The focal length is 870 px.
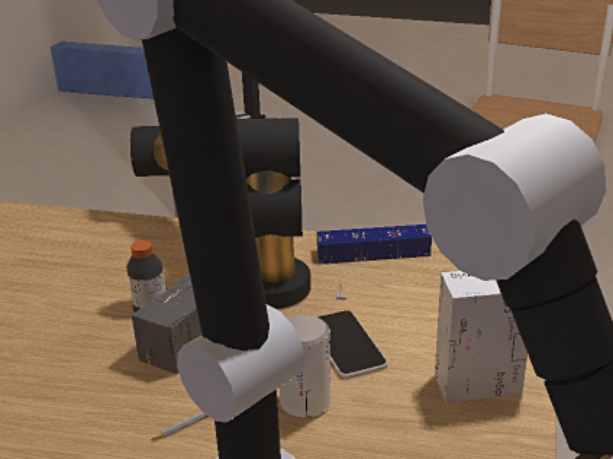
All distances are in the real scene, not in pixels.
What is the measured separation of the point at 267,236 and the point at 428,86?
71.4 cm

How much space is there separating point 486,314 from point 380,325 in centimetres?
25.6

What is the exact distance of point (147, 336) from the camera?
1204mm

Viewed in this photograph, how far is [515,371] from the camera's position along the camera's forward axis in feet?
3.673

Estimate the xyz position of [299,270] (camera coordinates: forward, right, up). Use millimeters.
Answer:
(1375, -11, -64)

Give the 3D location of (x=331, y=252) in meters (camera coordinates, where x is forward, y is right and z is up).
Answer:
(1.446, 0.041, -0.039)

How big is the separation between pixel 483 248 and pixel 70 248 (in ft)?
3.580

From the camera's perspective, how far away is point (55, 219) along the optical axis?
1.619 m

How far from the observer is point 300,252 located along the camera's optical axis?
58.73 inches

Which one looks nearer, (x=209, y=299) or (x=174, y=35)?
(x=174, y=35)

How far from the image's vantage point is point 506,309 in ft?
3.505

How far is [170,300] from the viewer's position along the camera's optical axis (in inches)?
48.44

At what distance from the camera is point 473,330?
1.079 metres

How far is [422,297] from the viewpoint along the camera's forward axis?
4.454 feet

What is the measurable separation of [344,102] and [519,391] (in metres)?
0.653

